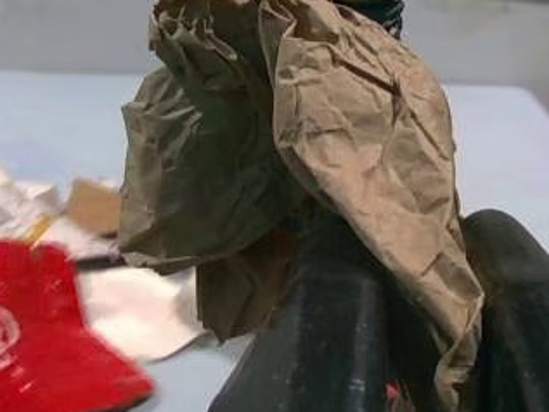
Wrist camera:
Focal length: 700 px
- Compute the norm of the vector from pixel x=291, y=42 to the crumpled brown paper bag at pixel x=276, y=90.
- 9mm
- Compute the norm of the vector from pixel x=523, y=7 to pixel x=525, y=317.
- 917mm
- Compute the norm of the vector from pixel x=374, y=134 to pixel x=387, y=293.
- 26mm
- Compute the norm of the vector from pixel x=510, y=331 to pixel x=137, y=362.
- 302mm
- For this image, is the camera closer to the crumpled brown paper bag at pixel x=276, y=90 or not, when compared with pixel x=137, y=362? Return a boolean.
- true
